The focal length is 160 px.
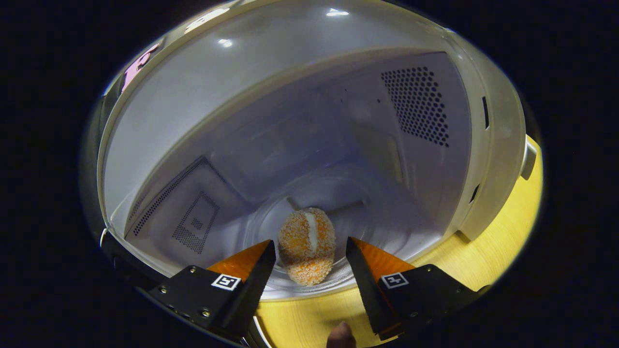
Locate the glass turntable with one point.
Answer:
[382,226]

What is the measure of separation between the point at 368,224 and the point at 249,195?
0.747ft

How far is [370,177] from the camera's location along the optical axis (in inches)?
8.85

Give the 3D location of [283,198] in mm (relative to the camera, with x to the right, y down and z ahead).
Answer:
(-48, 43, 270)

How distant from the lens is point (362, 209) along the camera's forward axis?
19.0cm

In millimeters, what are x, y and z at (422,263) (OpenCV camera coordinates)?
(135, 118, 120)

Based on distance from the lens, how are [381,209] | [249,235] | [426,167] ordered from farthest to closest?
[249,235] > [381,209] > [426,167]

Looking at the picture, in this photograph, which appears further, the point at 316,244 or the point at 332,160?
the point at 332,160

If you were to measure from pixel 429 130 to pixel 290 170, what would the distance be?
244 mm

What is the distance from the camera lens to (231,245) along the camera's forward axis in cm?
20.1

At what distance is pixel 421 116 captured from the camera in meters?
0.079

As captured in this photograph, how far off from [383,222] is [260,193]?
22.8 cm

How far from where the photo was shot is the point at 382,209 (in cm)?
17.5

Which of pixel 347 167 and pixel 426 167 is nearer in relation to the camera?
pixel 426 167

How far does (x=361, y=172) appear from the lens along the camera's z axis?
240mm

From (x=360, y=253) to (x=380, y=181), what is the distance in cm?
13.6

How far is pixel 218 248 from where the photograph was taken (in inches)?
7.06

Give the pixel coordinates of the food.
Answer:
(307,244)

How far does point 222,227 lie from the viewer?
221mm
